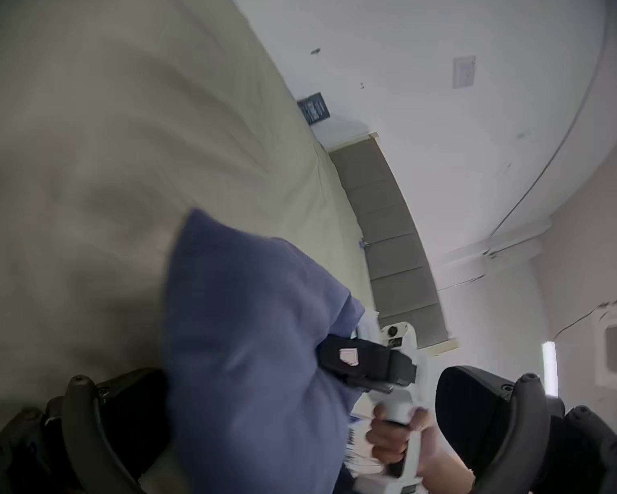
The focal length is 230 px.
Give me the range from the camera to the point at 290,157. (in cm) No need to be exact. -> around 44 cm
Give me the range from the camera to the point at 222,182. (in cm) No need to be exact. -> around 17 cm
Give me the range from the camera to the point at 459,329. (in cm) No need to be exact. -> around 246 cm
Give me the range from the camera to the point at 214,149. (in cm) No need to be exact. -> around 17 cm
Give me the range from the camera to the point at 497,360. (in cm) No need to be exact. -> around 214 cm
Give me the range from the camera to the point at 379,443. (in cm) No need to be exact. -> around 21 cm
